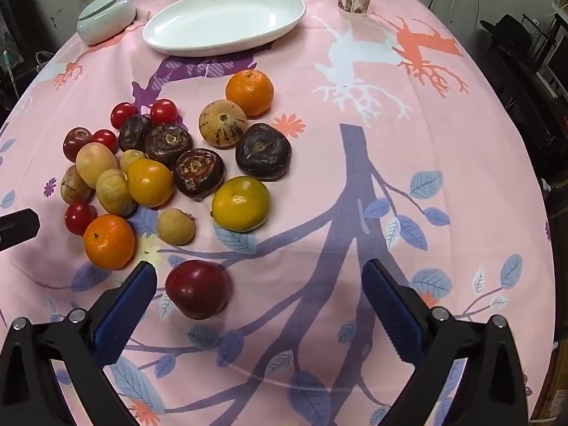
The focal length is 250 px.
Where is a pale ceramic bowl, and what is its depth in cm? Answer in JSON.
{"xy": [107, 15], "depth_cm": 32.6}
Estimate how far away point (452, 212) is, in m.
0.17
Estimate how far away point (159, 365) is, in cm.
13.9
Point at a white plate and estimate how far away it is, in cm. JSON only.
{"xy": [239, 18], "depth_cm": 33.2}
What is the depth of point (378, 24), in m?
0.31
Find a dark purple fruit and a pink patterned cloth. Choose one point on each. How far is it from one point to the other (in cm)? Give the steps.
Dark purple fruit: at (264, 153), depth ≈ 19.3 cm
Pink patterned cloth: at (412, 169), depth ≈ 19.8 cm
Offset across the image ≈ 13.8 cm
Depth offset = 19.8 - 19.3 = 0.5 cm
Total distance = sqrt(offset across the image^2 + depth offset^2) = sqrt(13.8^2 + 0.5^2) = 13.8 cm
